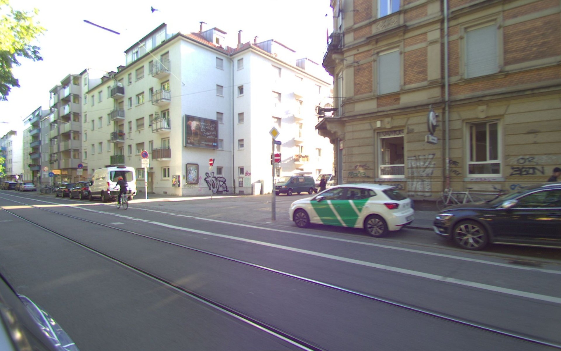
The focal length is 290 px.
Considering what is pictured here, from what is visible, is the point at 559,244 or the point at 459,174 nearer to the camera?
the point at 559,244

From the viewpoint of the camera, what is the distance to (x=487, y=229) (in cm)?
643

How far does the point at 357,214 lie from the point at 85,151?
48.0 metres

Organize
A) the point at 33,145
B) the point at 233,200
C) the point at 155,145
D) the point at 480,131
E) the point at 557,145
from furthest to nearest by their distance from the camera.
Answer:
the point at 33,145 > the point at 155,145 > the point at 233,200 > the point at 480,131 > the point at 557,145

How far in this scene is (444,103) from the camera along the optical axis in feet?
40.7

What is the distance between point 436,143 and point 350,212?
644 centimetres

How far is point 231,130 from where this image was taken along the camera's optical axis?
101ft

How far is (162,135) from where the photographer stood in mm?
28883

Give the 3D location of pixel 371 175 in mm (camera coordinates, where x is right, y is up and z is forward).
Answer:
(4732, -25, 14514)

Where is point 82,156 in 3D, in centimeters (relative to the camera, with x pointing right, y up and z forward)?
(-3020, 275, 4539)

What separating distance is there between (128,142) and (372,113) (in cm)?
2950

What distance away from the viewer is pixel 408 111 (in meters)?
13.3

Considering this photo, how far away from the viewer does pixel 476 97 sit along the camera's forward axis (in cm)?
1162

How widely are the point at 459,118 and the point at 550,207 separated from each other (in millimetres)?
6321

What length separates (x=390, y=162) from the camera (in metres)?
16.1

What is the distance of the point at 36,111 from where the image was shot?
2664 inches

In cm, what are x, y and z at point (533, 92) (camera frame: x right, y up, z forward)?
(940, 291, 1065)

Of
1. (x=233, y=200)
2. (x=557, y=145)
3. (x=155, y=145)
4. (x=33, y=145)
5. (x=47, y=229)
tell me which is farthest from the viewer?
(x=33, y=145)

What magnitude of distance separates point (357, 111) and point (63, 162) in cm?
4987

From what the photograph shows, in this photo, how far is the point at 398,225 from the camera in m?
7.84

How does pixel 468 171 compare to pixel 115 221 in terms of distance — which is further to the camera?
pixel 468 171

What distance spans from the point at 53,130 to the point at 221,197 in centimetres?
4934
